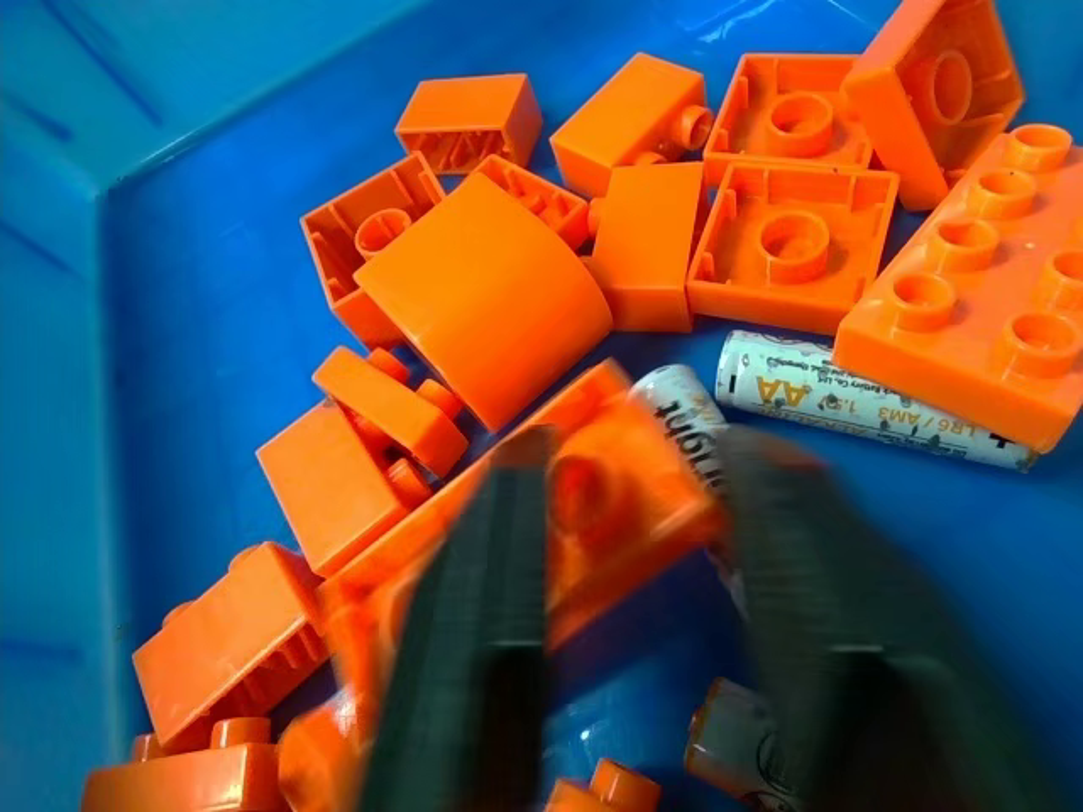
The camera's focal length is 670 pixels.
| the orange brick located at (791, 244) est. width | 0.030 m. |
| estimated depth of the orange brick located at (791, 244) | 0.126 m. |
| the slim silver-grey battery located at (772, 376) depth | 0.115 m. |
